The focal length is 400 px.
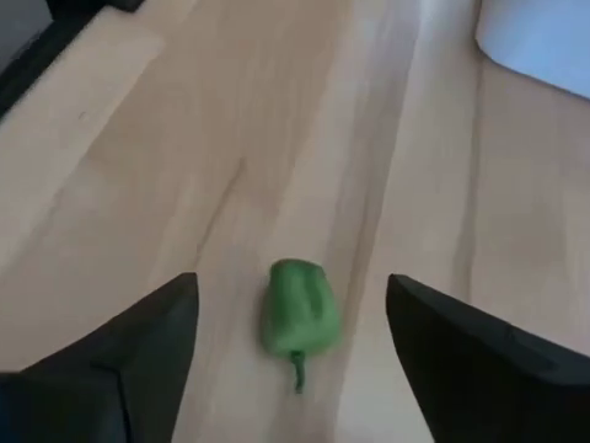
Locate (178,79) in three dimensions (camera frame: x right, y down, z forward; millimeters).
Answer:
(-63, -77, 211)

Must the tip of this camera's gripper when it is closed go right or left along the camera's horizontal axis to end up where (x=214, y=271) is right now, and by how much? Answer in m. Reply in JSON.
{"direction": "left", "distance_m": 0.034}

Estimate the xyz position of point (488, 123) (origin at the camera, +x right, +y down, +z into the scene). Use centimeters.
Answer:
(11.3, -5.8, 24.6)

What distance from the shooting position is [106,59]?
20.7 cm

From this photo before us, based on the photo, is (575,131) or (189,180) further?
(575,131)

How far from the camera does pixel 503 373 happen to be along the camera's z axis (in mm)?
66

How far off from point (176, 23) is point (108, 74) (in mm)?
56

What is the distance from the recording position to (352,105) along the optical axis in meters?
0.230

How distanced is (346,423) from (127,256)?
0.351 feet

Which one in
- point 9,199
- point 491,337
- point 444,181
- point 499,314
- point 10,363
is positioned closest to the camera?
point 491,337

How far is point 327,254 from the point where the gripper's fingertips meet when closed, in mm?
73

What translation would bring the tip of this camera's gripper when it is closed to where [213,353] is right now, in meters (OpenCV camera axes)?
(-0.031, 0.031, 0.040)

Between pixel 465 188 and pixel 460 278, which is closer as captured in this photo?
pixel 460 278

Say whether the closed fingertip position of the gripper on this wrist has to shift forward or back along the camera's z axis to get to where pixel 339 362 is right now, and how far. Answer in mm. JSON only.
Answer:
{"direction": "forward", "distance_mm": 49}

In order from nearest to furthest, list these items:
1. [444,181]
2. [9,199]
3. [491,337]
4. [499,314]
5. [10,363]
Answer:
[491,337] < [10,363] < [9,199] < [499,314] < [444,181]

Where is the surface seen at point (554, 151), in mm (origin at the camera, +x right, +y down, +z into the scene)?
(150, -40, 246)

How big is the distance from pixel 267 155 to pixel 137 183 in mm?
64

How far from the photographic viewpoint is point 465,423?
2.95 inches

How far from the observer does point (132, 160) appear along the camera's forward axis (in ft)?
0.594

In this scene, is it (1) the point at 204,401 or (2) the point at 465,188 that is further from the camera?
(2) the point at 465,188

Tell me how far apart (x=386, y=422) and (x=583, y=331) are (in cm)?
10.6

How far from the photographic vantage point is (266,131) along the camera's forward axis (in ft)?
0.679

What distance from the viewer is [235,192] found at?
18.5 cm

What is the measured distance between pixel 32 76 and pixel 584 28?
0.971 feet

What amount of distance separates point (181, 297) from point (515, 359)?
64 millimetres

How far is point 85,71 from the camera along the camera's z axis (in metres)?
0.200

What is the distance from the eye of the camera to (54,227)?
0.158m
